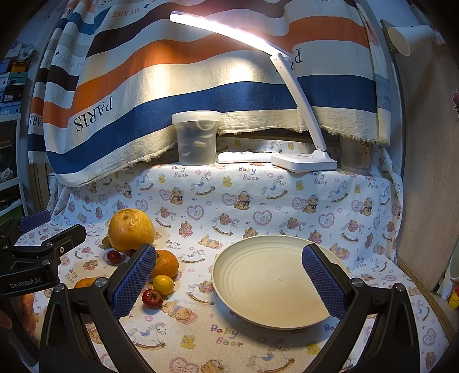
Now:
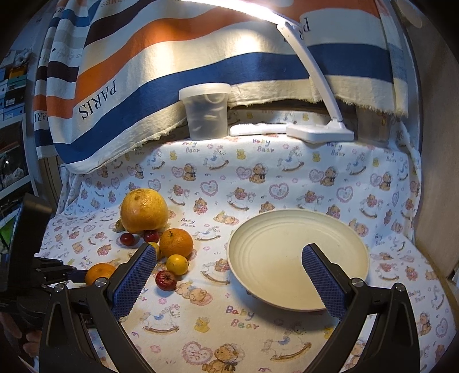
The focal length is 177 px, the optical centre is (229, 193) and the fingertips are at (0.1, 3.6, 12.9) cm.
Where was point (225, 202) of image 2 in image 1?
[210, 226]
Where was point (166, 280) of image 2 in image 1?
[152, 298]
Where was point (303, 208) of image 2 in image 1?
[285, 234]
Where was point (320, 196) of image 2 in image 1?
[302, 223]
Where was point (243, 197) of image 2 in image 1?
[228, 223]
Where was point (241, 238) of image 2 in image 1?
[226, 261]
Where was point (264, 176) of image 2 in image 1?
[249, 203]
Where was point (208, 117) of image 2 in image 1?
[198, 144]
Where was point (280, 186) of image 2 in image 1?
[263, 213]
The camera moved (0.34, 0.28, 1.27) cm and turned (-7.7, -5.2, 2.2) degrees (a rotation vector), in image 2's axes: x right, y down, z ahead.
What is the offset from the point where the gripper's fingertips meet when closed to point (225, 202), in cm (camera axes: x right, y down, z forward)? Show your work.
Match in image 1: (210, 226)
Lens distortion: small
With the camera's turn undone = (210, 226) rotated by (7.7, 5.2, -2.2) degrees = (227, 202)
Shift in x = 227 − 225 = 2 px, too small to triangulate
Depth by eye ≈ 34.0 cm
Right of the camera = (x − centre x) × depth ÷ focal length = (225 − 229) × 34.0 ÷ 177 = -0.8 cm
Down from the camera = (y − centre y) × depth ÷ focal length = (202 − 193) × 34.0 ÷ 177 = 1.7 cm
From the fingertips = (right, down, depth) − fingertips = (-0.8, 1.7, 34.0) − (0.1, 3.6, 12.9) = (-0.9, -1.9, 21.1) cm
Between the fingers? no
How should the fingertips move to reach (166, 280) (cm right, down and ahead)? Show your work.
Match in image 1: (152, 298)
Lens distortion: too large to triangulate
Depth by eye ≈ 17.8 cm
Right of the camera ≈ -7.3 cm
Down from the camera ≈ 10.0 cm
From the fingertips = (right, down, depth) − fingertips = (-7.3, 10.0, 17.8) − (0.1, 3.6, 12.9) = (-7.4, 6.4, 4.9) cm
Between the fingers? no
